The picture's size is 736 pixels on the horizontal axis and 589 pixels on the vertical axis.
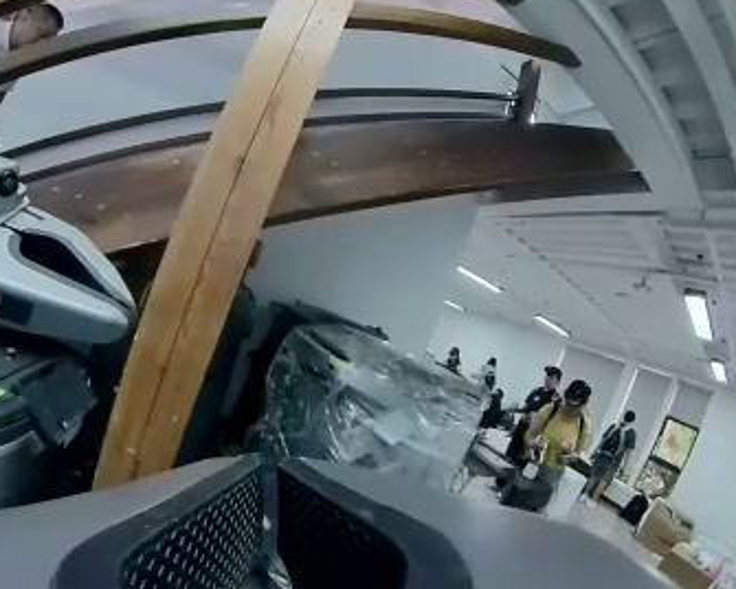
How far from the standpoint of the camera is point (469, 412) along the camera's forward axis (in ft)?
3.747

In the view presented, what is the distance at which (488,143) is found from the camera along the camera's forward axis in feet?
3.339

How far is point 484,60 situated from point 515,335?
4158 millimetres

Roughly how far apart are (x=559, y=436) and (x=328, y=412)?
7.598ft

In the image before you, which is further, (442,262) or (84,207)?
(442,262)

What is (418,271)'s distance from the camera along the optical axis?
2.500 metres

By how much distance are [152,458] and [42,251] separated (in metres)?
0.583

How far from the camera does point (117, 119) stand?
1.451 metres

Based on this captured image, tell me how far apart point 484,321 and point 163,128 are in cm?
487.8

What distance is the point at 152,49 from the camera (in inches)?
57.54

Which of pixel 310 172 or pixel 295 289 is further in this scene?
pixel 295 289

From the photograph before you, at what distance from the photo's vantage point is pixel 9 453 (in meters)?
0.399

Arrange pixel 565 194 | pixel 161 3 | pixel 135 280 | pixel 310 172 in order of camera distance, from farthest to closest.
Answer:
pixel 565 194, pixel 161 3, pixel 135 280, pixel 310 172

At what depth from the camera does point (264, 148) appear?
1.865ft

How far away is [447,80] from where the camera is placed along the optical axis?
2438 mm

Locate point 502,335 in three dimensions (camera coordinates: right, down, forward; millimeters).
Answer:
(2149, 636, 5385)

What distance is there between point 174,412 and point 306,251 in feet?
5.110

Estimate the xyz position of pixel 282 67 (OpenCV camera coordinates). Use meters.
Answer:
(-0.145, -0.448, 0.560)

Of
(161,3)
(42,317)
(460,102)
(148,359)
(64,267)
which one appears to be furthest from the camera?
(460,102)

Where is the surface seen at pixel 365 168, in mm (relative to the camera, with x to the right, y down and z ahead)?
(3, -323, 835)

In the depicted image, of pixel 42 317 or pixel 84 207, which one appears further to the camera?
pixel 84 207

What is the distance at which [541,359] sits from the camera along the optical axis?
5766mm

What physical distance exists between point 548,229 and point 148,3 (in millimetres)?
3482
